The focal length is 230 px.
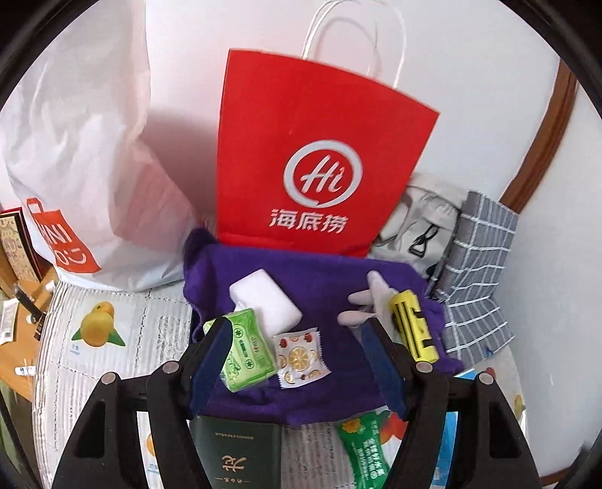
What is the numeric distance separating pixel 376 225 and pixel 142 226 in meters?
0.29

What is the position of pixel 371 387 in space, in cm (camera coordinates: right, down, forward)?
(9.4, 15.8, 25.1)

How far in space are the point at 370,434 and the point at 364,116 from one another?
0.35 metres

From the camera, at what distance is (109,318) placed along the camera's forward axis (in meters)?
0.22

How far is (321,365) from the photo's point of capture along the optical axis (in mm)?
256

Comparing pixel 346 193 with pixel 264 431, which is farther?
pixel 346 193

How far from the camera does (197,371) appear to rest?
0.07 meters

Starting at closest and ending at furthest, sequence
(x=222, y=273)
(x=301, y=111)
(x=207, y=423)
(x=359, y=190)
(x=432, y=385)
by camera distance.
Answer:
(x=432, y=385)
(x=207, y=423)
(x=301, y=111)
(x=359, y=190)
(x=222, y=273)

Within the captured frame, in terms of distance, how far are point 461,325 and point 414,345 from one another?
177 mm

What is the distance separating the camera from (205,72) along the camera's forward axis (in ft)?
0.69

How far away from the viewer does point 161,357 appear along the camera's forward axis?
21.7cm

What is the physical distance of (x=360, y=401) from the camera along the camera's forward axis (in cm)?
21.6

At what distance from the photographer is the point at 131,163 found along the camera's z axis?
0.472 feet

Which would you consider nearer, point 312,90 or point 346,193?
point 312,90

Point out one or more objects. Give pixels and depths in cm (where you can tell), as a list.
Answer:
- tall red paper carrier bag (320,150): 21.3 cm
- crinkled white plastic bag (75,150)

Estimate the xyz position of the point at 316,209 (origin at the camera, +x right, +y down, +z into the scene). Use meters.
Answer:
(0.023, -0.062, 0.271)

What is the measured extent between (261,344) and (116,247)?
17.1 centimetres

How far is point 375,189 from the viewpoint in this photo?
0.844 ft
